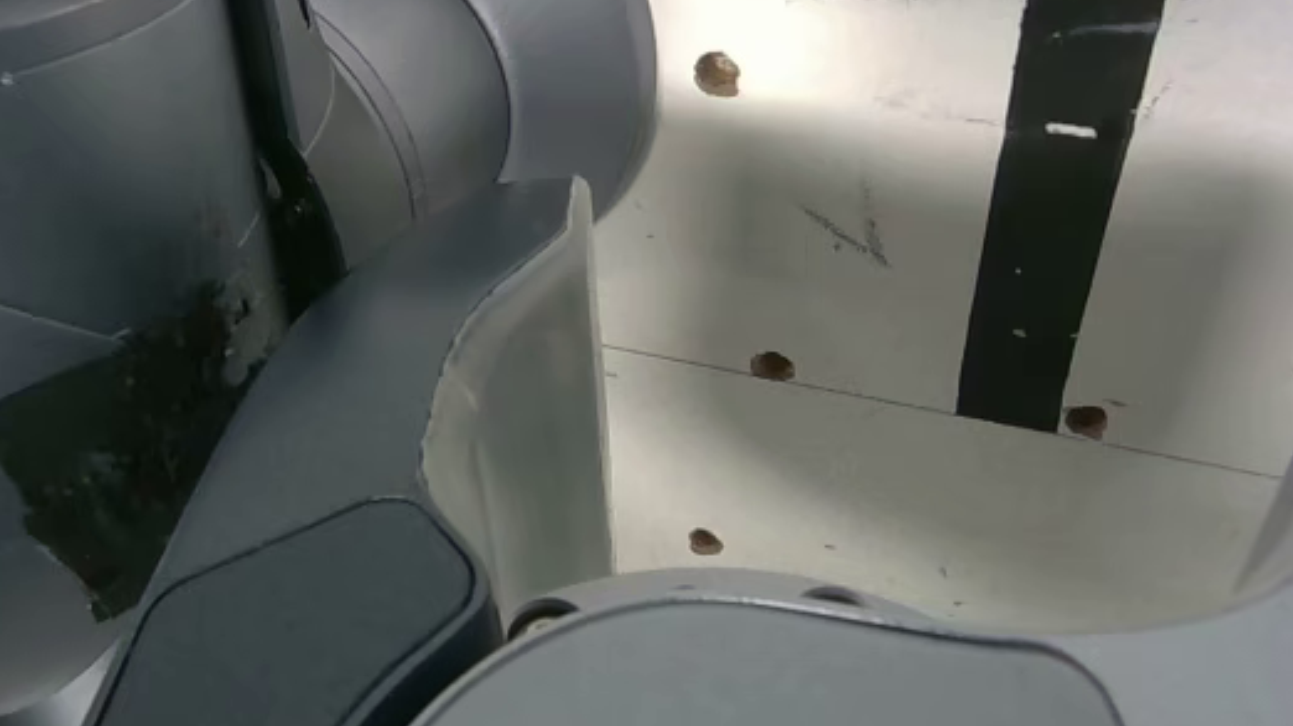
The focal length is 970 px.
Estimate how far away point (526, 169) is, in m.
0.188
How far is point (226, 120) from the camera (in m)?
0.103
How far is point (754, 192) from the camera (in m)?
0.194
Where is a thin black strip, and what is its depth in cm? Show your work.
Pixel: (1083, 55)
Opposite edges: (1021, 33), (1150, 59)
Size in the image = √((1150 - 1021)² + (59 - 33)²) = 132 px
Actual size ≈ 2.0 cm
Depth = focal length · actual size / size in the image = 970 · 2.0 / 132 = 14.7 cm
